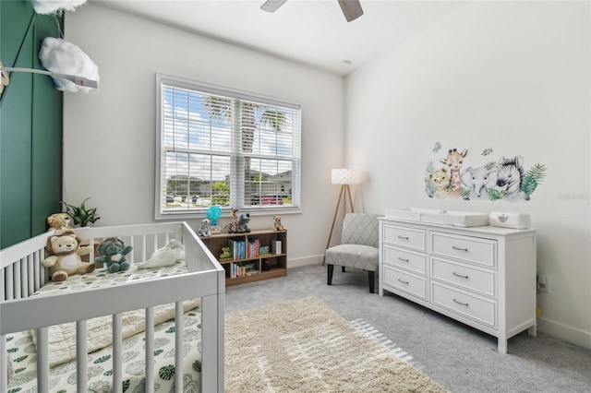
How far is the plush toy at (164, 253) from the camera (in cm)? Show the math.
Endpoints: (139, 269), (177, 239)
Actual size ≈ 34.4 cm
Size in pixels = √((177 - 139)² + (269 - 239)²) = 48 px
Focal length ≈ 260 px
Distance = focal length · actual size / size in pixels = 260 · 34.4 / 48 = 186.3 cm
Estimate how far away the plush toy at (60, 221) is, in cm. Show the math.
Endpoints: (46, 221), (71, 221)
Actual size ≈ 19.5 cm
Size in pixels = 71 - 46 = 25 px
Distance = focal length · actual size / size in pixels = 260 · 19.5 / 25 = 202.8 cm
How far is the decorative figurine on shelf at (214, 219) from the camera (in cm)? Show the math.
Endpoints: (213, 204), (213, 233)
Actual size ≈ 32.2 cm
Size in pixels = 233 - 204 = 29 px
Distance = focal length · actual size / size in pixels = 260 · 32.2 / 29 = 288.7 cm
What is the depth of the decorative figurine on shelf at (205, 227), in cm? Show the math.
Endpoints: (204, 218), (204, 237)
Actual size ≈ 20.2 cm
Size in pixels = 237 - 218 = 19 px
Distance = focal length · actual size / size in pixels = 260 · 20.2 / 19 = 276.4 cm
